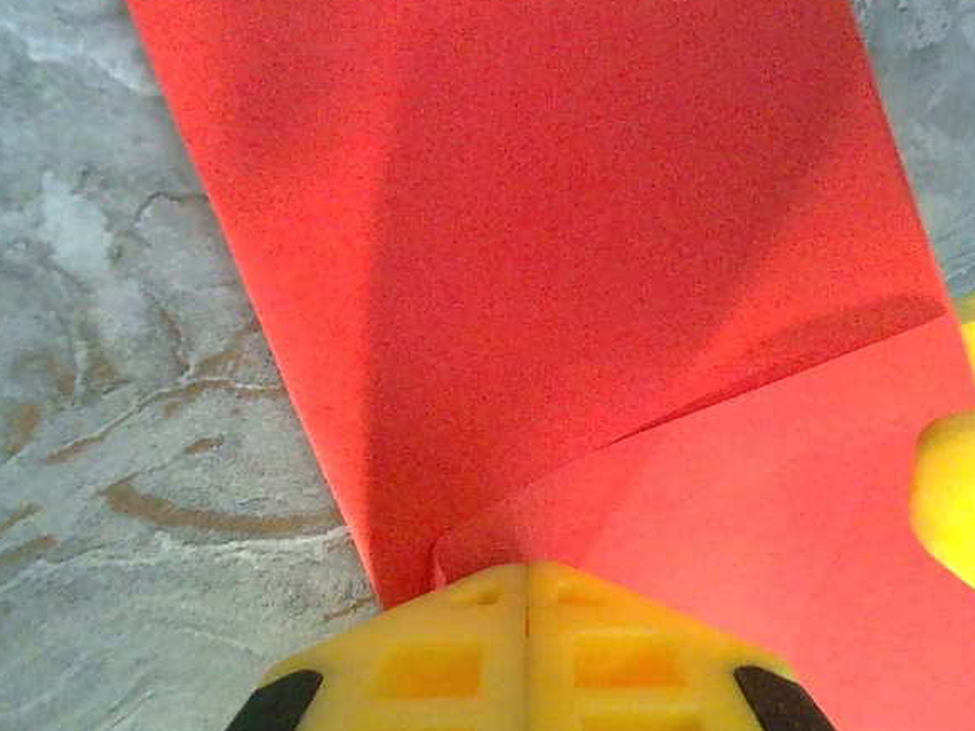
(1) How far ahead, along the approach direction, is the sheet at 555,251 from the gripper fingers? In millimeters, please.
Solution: 15 mm
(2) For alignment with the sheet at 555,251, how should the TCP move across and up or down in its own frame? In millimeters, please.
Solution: right: 4 mm, up: 46 mm
